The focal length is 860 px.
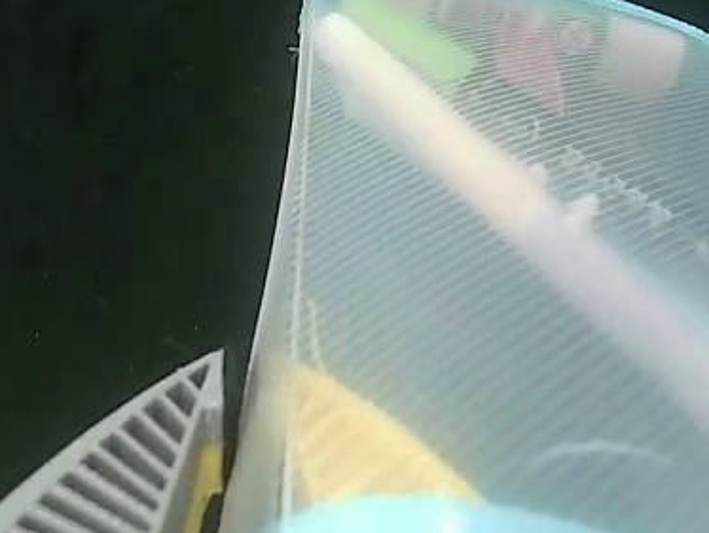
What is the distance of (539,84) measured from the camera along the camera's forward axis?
23.7 cm

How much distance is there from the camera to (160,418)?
4.70 inches

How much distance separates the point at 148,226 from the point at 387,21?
0.280 feet

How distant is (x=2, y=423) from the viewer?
0.225 m

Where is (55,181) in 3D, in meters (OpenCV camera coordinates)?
(-0.080, -0.023, 0.230)

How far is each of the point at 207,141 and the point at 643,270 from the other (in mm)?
119

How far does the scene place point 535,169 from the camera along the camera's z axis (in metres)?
0.229

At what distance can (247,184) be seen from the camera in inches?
9.31

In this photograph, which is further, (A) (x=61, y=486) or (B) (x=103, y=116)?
(B) (x=103, y=116)

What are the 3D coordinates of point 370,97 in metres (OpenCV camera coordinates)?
(0.004, -0.045, 0.228)

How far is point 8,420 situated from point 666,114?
0.637 feet

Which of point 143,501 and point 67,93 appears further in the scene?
point 67,93

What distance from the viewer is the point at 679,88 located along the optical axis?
0.788ft

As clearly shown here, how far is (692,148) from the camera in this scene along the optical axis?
0.235 m

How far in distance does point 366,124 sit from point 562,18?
0.064m

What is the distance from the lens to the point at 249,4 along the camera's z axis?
0.240 m
